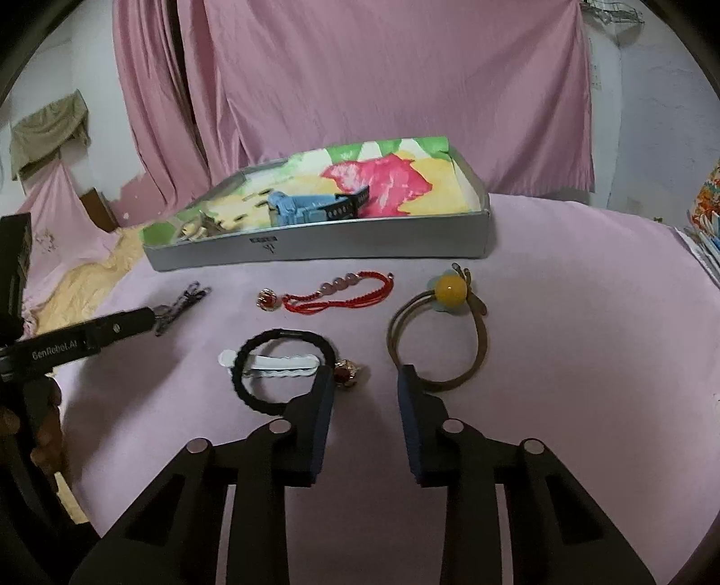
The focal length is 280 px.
the spot at (167, 159) → the blue watch at (306, 209) length - 1703mm.
closest between the spot at (435, 128) and the spot at (278, 202) - The spot at (278, 202).
the spot at (231, 465) camera distance - 62mm.
distance from the gray tray at (324, 246) to the spot at (231, 465) - 162mm.
the gray tray at (324, 246) camera depth - 198mm.
the blue watch at (306, 209) depth value - 209mm.
